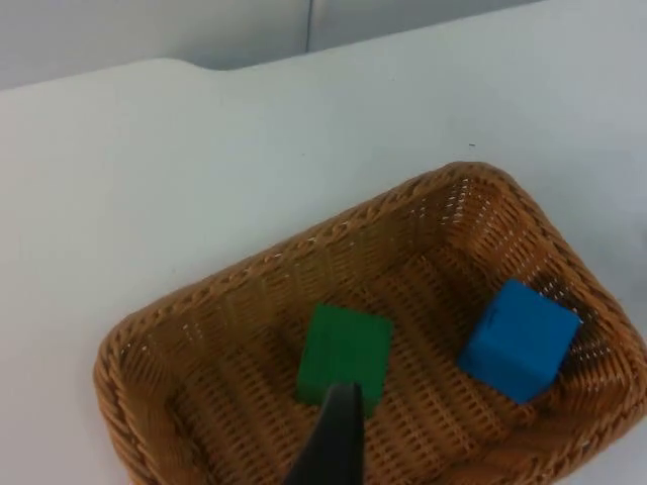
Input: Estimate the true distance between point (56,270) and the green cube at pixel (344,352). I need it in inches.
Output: 8.4 inches
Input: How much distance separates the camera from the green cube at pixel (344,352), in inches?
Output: 14.0 inches
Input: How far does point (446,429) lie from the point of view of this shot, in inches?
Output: 15.5 inches
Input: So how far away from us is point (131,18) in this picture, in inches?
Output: 18.8 inches
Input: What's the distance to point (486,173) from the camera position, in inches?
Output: 16.5 inches
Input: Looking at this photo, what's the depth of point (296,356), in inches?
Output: 16.0 inches
